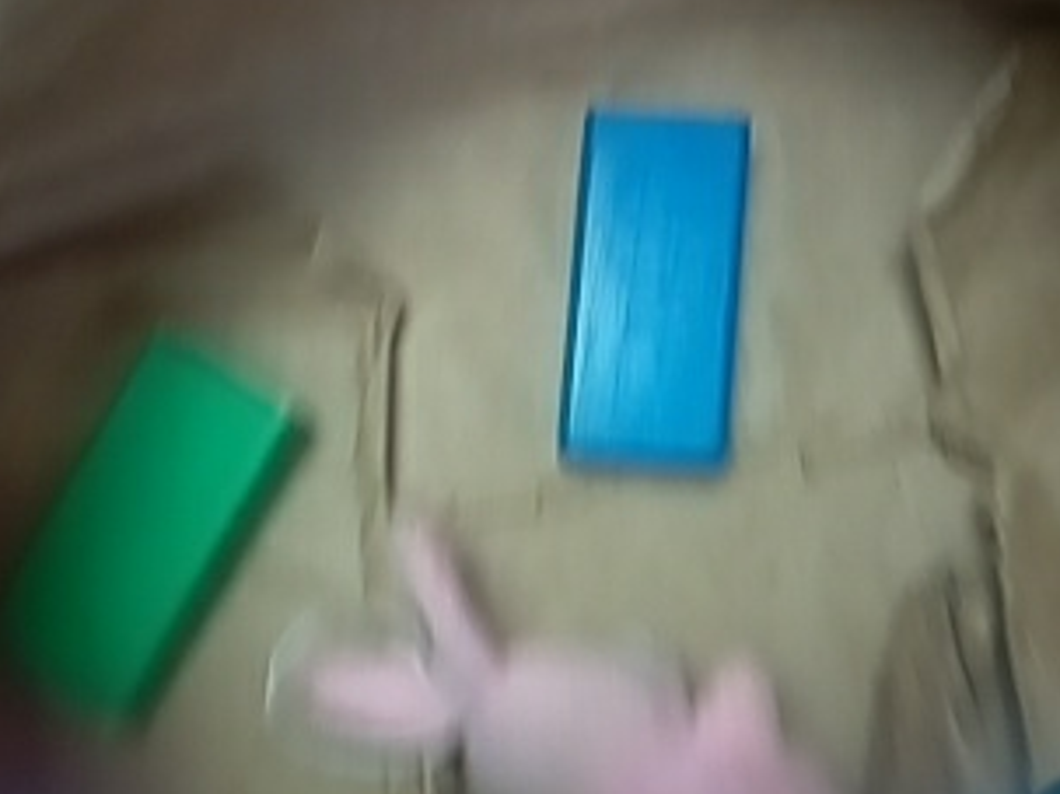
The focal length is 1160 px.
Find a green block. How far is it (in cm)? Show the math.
Pixel: (148, 522)
Edge pixels: (47, 699), (239, 374)
Size in pixels = √((239 − 47)² + (699 − 374)²) = 377 px
Real size ≈ 6.8 cm
Distance = focal length × real size ÷ size in pixels = 1160 × 6.8 ÷ 377 = 20.9 cm
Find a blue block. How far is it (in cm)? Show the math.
Pixel: (655, 285)
Edge pixels: (643, 474), (666, 115)
Size in pixels = √((666 − 643)² + (474 − 115)²) = 360 px
Real size ≈ 6.4 cm
Distance = focal length × real size ÷ size in pixels = 1160 × 6.4 ÷ 360 = 20.6 cm
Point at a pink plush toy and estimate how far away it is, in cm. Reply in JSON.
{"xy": [641, 757], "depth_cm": 18.2}
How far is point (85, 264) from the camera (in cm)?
21.4
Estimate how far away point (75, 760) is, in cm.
21.0
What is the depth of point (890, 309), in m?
0.216
